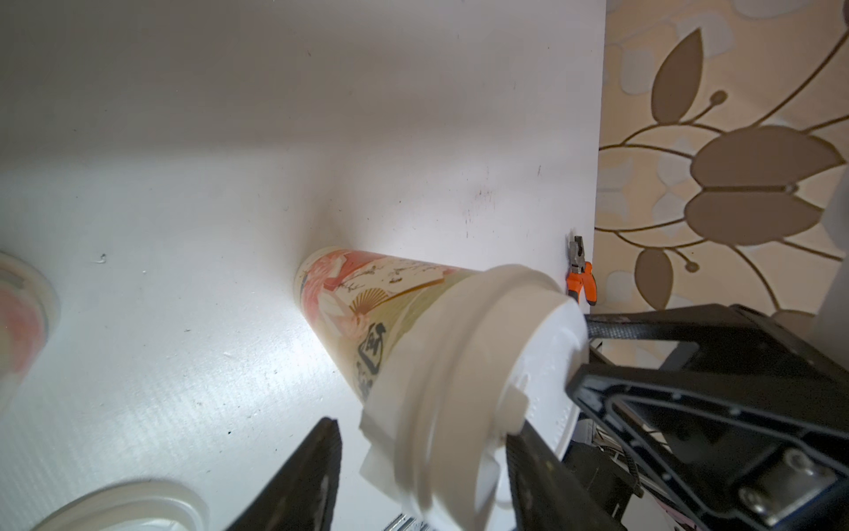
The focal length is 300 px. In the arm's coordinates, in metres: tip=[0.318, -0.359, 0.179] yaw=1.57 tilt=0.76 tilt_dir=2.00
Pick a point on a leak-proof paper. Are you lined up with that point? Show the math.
Leak-proof paper: at (382, 415)
Where the gripper would land, going straight down: (423, 433)
Offset right in the image ≈ -0.012 m
Offset up in the image ≈ 0.008 m
Image right, in the arm's axes = (cos(yaw), sin(yaw)) = (cos(1.57), sin(1.57)) = (0.001, 1.000)
Image up, in the arm's axes = (-sin(yaw), cos(yaw)) = (-1.000, 0.001)
Move = offset right * image right + offset up * image up = -0.012 * (0.001, 1.000) + 0.008 * (-1.000, 0.001) = (-0.008, -0.012) m
Target = tip + move = (0.318, -0.359) + (-0.008, -0.012) = (0.310, -0.371) m
Distance to move = sqrt((-0.008)^2 + (-0.012)^2) = 0.014 m
Lined up (within 0.02 m)? 0.014 < 0.02, so yes
